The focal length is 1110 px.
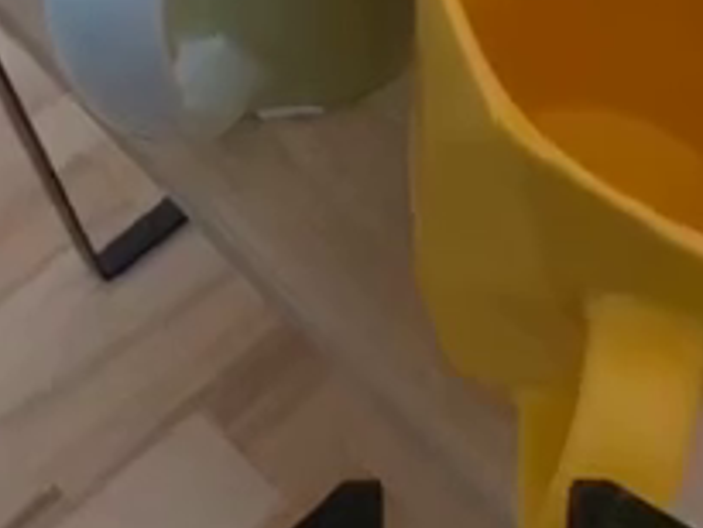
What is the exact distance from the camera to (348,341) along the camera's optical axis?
8.72 inches

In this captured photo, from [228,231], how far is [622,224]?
125mm

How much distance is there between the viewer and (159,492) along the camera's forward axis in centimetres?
34.7

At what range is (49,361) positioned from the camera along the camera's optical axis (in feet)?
1.189

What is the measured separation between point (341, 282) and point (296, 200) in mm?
20

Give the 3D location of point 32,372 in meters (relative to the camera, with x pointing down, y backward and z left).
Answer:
(0.035, -0.361, 0.103)

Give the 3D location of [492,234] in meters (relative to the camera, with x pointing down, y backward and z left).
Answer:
(-0.004, -0.144, -0.018)

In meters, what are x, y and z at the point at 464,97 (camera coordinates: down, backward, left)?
(-0.019, -0.128, -0.013)

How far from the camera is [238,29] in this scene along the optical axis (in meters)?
0.202

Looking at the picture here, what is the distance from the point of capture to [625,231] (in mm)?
118

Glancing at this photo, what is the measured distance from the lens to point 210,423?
35.7 cm

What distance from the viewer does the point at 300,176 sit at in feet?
0.771

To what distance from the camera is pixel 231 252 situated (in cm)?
23.3

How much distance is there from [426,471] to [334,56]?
17.4cm

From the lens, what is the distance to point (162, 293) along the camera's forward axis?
1.227 feet
